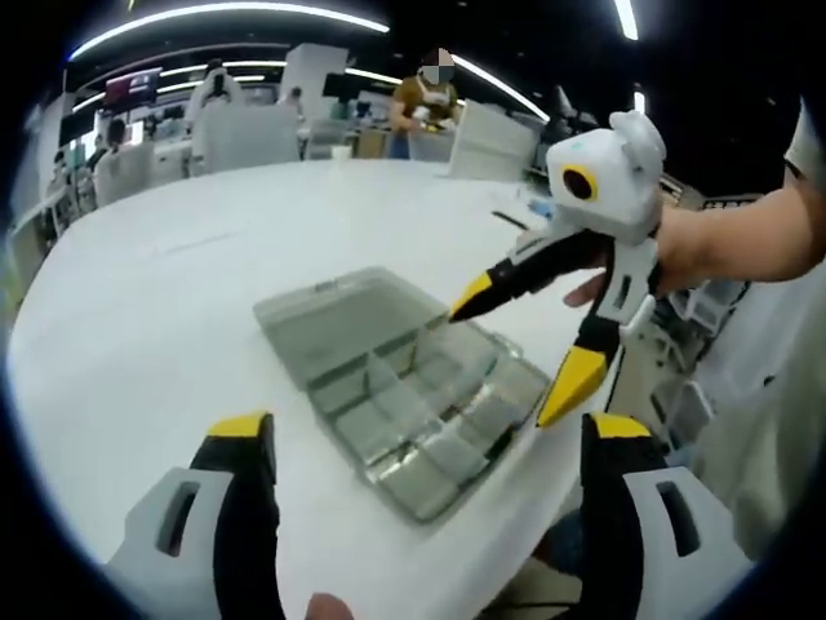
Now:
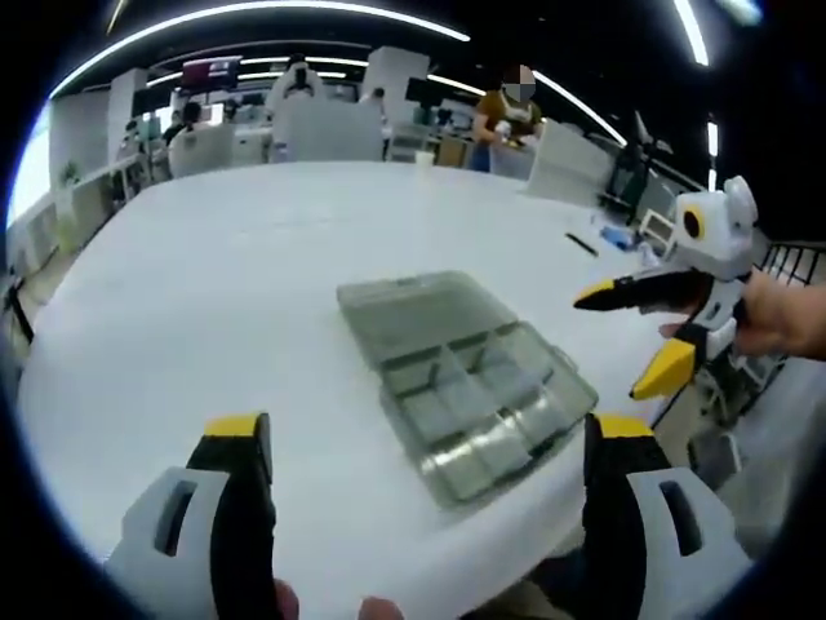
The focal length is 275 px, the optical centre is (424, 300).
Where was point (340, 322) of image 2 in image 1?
[261, 342]
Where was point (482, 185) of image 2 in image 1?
[400, 173]
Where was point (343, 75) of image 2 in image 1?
[262, 77]
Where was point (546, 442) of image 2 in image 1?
[502, 439]
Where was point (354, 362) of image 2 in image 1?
[282, 383]
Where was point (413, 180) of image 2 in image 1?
[331, 177]
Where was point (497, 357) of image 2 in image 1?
[431, 353]
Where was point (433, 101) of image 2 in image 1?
[350, 94]
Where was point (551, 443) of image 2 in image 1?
[508, 438]
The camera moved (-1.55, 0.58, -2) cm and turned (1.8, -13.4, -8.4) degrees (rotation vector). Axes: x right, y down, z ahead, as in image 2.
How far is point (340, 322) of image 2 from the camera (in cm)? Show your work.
Match in image 1: (261, 342)
Lens distortion: too large to triangulate
Depth ~ 28.8 cm
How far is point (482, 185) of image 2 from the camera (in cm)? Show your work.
Match in image 1: (400, 173)
Lens distortion: too large to triangulate
Depth ~ 102.3 cm
